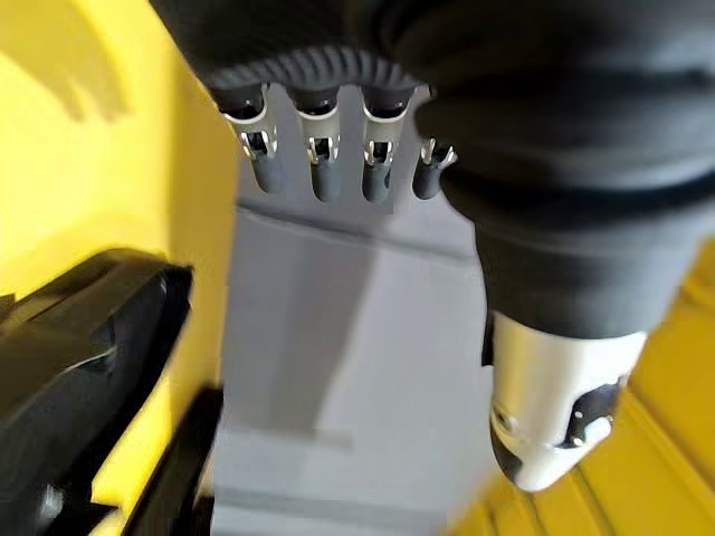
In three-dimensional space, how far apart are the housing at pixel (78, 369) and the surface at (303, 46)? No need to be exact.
12 cm.
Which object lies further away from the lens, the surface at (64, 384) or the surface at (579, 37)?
The surface at (64, 384).
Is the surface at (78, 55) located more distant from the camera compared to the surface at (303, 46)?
Yes.
